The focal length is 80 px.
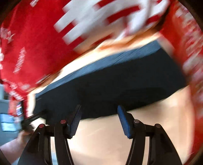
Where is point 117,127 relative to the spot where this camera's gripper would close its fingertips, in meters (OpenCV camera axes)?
(0.044, 0.071, 0.052)

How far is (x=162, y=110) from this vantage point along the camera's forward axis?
0.141 metres

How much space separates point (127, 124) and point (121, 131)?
0.427 feet

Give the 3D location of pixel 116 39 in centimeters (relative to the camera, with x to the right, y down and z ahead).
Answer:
(5.3, -15.4, 22.5)

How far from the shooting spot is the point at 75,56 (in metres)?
0.285

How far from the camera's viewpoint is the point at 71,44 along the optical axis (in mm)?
235

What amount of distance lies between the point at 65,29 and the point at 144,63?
25.7 cm

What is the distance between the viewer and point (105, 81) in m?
0.221

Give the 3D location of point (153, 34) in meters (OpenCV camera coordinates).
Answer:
(0.186, -0.180, 0.181)

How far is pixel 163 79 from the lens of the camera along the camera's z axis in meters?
0.151

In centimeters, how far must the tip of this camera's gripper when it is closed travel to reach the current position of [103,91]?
8.9

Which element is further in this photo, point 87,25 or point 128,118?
point 87,25

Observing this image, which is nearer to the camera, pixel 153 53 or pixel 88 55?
pixel 153 53

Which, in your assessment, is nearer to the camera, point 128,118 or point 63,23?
point 128,118

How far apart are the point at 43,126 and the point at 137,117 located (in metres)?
0.188

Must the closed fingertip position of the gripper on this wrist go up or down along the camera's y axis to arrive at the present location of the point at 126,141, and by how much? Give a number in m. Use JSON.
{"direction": "down", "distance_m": 0.111}

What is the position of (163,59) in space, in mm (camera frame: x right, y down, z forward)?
(173, -72, 155)

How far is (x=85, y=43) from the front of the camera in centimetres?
23.9

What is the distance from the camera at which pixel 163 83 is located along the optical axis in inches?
5.92

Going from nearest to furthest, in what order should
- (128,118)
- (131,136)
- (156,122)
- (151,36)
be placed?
(131,136), (128,118), (156,122), (151,36)

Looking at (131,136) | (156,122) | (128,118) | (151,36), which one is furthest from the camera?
(151,36)

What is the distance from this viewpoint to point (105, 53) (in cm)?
24.8

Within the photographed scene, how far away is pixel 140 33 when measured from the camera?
190 mm

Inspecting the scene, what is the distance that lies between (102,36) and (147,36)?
6.21 inches

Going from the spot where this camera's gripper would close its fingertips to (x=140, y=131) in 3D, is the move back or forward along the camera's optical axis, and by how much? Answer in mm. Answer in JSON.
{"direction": "back", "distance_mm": 71}

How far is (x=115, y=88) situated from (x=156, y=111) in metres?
0.125

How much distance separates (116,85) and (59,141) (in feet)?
0.600
